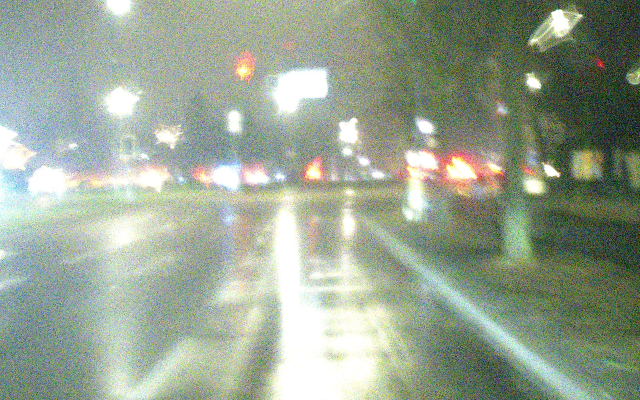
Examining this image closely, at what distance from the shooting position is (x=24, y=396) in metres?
8.25

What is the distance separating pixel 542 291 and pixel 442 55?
14.0 meters

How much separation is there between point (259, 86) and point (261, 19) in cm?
311

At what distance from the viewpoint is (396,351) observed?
10.7m

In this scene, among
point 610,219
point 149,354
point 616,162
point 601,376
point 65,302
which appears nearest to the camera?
point 601,376

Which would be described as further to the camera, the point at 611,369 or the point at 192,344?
the point at 192,344

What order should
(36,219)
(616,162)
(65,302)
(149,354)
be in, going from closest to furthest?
(149,354) < (65,302) < (616,162) < (36,219)

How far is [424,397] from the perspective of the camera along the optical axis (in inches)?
328

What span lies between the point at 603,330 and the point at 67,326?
561 cm

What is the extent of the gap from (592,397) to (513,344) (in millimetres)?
2836

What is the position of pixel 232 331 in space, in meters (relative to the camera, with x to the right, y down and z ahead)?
(-0.89, 1.40, 11.86)

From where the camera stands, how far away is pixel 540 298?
13.9m

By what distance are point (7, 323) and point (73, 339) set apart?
1.66m

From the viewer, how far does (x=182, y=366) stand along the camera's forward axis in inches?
384

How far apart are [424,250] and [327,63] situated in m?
31.7

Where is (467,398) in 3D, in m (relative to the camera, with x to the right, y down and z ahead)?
(1.09, 1.47, 8.31)

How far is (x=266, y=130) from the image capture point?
54.0m

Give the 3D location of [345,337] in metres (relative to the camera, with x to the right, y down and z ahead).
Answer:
(1.29, 6.64, 54.03)

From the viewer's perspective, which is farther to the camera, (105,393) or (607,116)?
(607,116)

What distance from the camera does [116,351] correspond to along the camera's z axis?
34.1 ft

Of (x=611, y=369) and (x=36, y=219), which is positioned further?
(x=36, y=219)

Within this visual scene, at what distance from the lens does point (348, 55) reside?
176ft

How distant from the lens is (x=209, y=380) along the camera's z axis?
914 cm
